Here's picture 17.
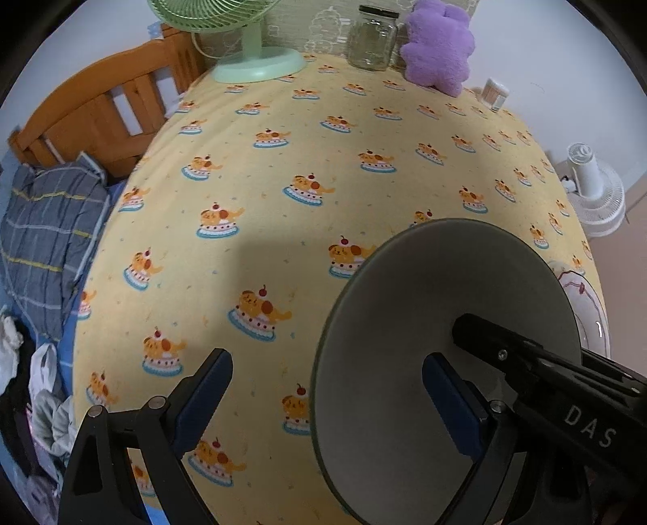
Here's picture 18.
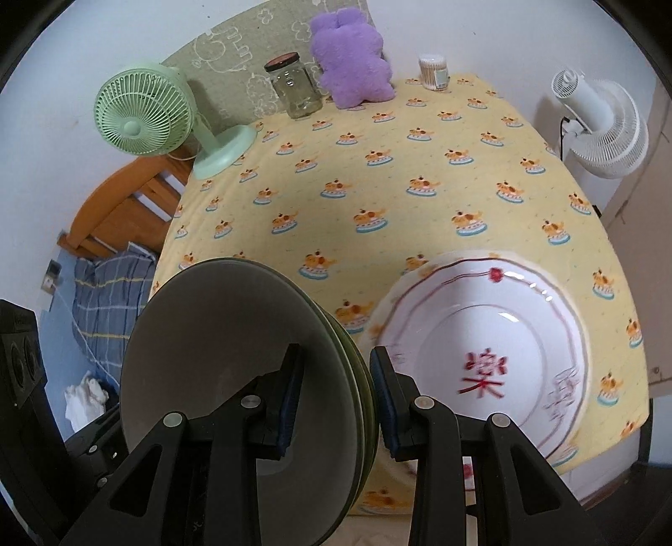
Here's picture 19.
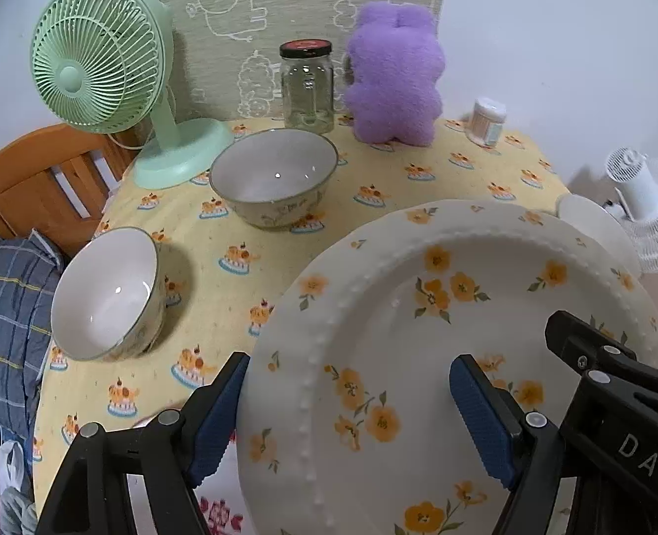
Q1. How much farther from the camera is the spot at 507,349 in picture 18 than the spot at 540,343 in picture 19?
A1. 5.1 cm

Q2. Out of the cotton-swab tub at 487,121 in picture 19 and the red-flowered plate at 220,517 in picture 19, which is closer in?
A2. The red-flowered plate

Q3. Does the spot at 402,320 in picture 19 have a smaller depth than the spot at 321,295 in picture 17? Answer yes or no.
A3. Yes

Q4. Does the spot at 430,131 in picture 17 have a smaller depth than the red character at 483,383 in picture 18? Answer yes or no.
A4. No

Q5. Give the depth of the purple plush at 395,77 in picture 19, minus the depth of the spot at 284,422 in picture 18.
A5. 26.3 cm

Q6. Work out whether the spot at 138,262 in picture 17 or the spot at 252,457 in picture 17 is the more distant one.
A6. The spot at 138,262 in picture 17

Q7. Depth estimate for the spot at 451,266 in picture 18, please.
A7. 19.1 cm

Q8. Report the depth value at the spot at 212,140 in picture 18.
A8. 45.6 cm

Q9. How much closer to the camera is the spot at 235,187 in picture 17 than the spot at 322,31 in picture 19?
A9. 15.6 cm

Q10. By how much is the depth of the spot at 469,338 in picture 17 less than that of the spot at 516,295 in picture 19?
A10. 2.1 cm

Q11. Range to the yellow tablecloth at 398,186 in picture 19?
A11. 35.6 cm

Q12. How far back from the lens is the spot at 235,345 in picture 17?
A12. 16.0 cm

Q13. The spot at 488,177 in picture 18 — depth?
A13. 26.9 cm

